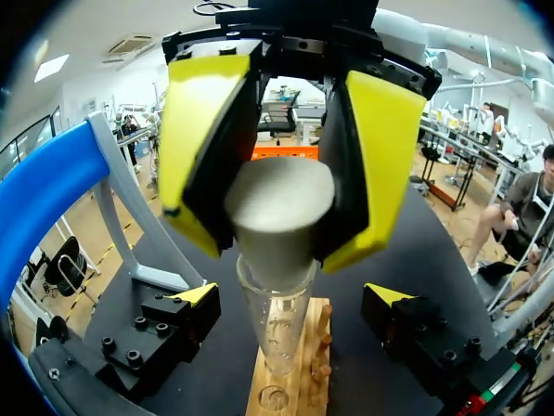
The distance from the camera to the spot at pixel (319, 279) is 0.280 m.
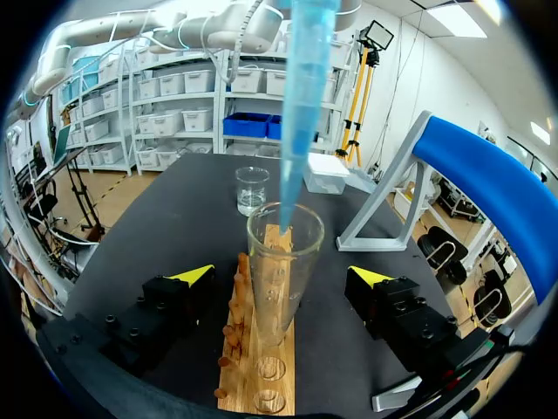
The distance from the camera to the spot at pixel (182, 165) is 0.528 m.
